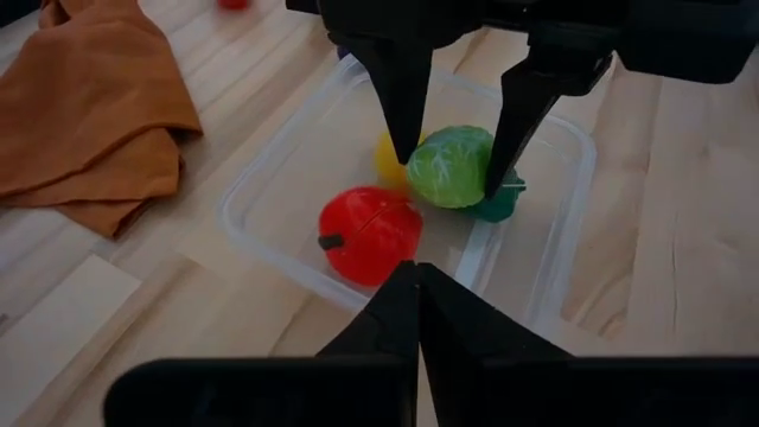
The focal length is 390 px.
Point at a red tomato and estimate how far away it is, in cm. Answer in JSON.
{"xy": [370, 221], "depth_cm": 20.8}
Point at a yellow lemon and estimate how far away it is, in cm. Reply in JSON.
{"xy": [383, 160], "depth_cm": 26.4}
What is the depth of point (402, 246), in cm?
21.0
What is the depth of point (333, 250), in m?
0.218
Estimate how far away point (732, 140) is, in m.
0.347
